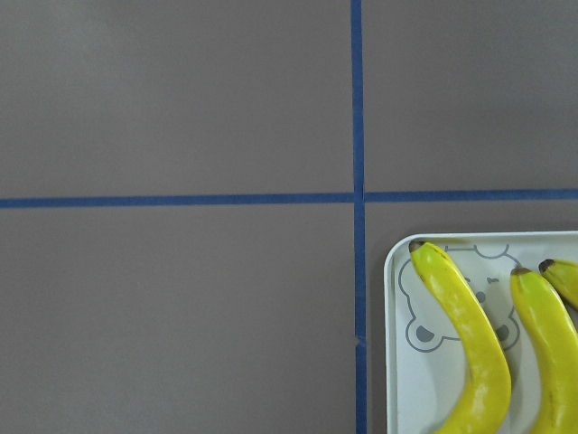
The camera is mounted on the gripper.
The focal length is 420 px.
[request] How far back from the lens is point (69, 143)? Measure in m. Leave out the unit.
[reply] 0.415
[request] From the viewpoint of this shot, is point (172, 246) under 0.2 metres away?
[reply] No.
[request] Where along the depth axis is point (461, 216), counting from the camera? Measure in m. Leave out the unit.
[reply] 0.390
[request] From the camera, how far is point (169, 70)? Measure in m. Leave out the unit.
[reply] 0.409
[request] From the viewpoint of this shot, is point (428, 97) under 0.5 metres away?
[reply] Yes.
